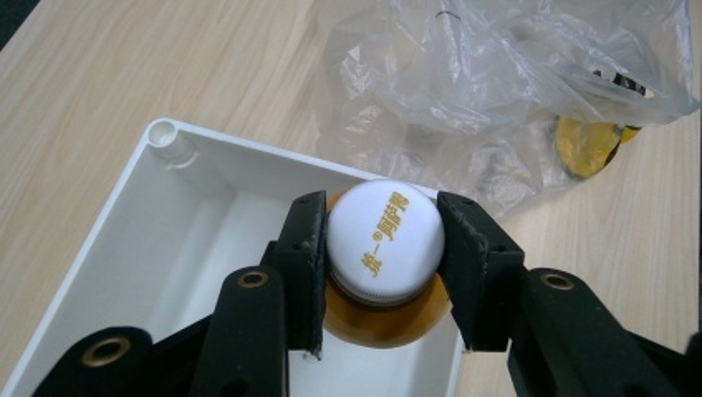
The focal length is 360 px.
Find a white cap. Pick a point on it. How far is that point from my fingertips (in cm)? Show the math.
Where the fingertips would meet: pixel (383, 219), depth ≈ 11.2 cm
White cap: pixel (386, 227), depth ≈ 9.0 cm
Forward = object depth − fingertip depth = 9.0 − 11.2 = -2.2 cm
Right of the fingertips ≈ -0.1 cm
Down from the fingertips ≈ 0.1 cm
Straight-line distance = √(forward² + right² + down²) = √((-2.2)² + (-0.1)² + 0.1²) = 2.2 cm
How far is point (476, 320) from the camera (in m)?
0.076
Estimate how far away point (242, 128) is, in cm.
29.5
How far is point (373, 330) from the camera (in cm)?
9.6
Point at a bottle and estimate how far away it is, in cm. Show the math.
Position in the image: (388, 301)
Edge pixels: (387, 181), (387, 346)
Span in pixels = 346 − 181 = 165 px
Physical span ≈ 4.5 cm
Depth = focal length × physical span ÷ span in pixels = 360 × 4.5 ÷ 165 = 9.8 cm
